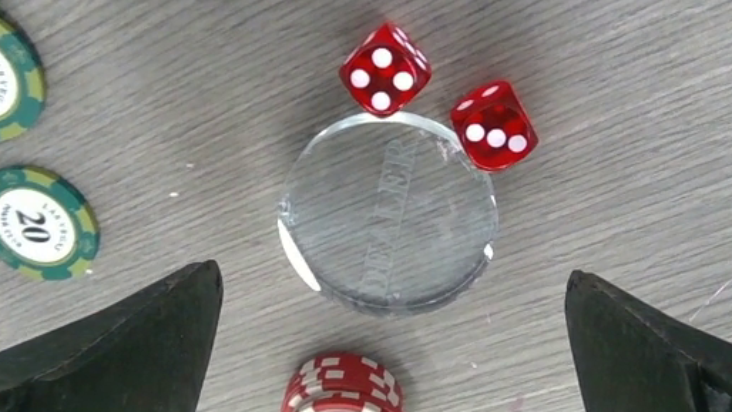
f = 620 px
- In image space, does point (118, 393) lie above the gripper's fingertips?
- no
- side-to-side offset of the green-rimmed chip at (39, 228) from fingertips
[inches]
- 4.4 inches to the left
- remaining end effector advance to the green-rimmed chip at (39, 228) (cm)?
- approximately 3.8 centimetres
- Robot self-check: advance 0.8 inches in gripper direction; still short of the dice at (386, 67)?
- yes
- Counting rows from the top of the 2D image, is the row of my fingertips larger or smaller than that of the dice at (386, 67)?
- larger
